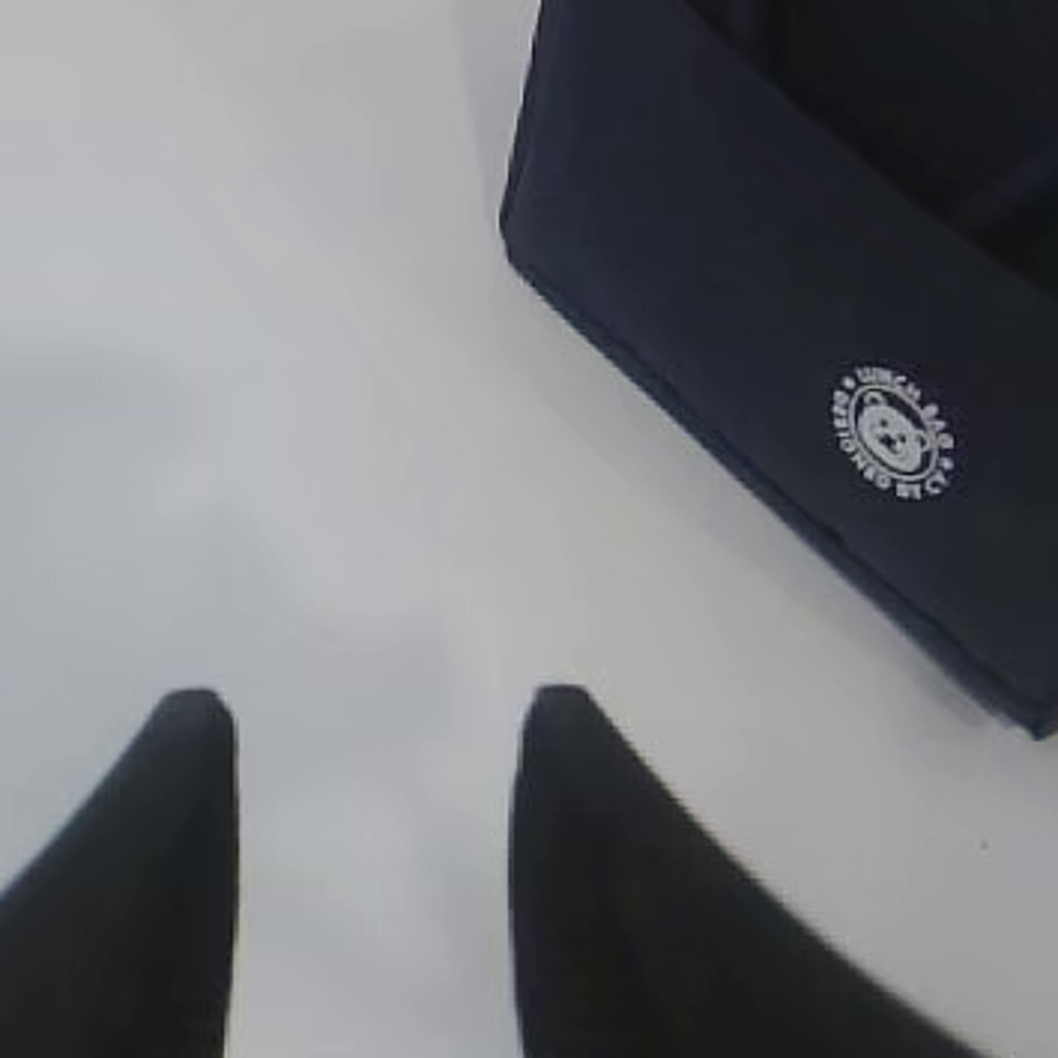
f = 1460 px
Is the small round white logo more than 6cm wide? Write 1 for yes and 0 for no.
0
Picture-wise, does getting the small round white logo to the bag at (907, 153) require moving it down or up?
Up
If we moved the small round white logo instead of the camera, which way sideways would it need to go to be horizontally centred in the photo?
Left
